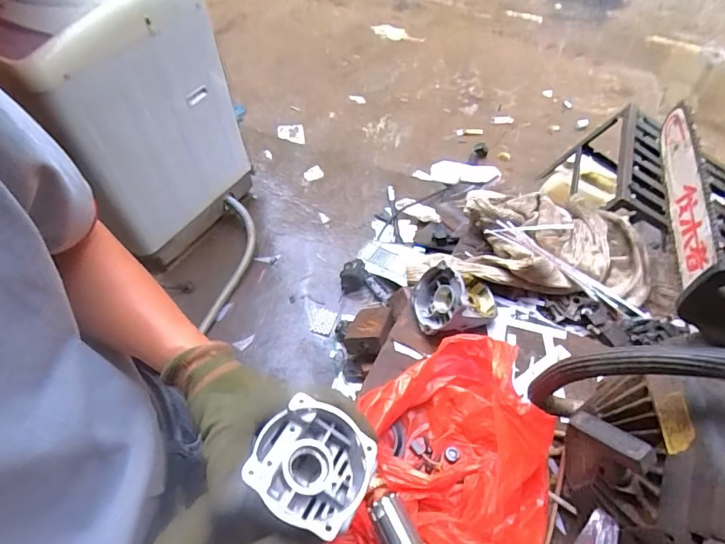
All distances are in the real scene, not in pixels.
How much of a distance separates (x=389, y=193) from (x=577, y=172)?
2.553ft

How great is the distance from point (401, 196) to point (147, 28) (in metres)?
1.12

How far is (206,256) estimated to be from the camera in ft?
5.55

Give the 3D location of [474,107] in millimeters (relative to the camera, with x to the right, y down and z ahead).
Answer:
(652, -957, 2590)

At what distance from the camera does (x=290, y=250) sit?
1.79 metres

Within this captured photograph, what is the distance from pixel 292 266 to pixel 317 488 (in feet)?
4.79

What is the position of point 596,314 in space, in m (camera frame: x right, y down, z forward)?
(0.327, 0.059, 0.620)

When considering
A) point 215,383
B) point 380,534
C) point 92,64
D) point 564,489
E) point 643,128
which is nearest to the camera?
point 215,383

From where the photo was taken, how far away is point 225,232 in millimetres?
1811

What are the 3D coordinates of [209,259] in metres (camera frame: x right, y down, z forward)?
(-0.584, -0.048, 1.692)

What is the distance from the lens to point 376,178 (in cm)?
201.8

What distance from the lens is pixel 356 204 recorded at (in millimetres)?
1909

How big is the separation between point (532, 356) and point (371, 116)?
2197mm

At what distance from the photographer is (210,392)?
0.35m

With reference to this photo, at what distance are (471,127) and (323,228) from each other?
4.011 ft

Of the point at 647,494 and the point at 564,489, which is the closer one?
the point at 647,494

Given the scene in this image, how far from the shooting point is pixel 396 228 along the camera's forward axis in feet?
6.01

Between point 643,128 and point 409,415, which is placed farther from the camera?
point 643,128

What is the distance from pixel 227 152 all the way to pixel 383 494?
1.76 meters

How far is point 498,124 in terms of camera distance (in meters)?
2.45

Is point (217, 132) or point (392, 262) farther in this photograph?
point (217, 132)

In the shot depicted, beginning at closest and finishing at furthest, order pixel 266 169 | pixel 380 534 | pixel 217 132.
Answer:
1. pixel 380 534
2. pixel 217 132
3. pixel 266 169

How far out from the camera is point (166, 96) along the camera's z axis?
64.84 inches
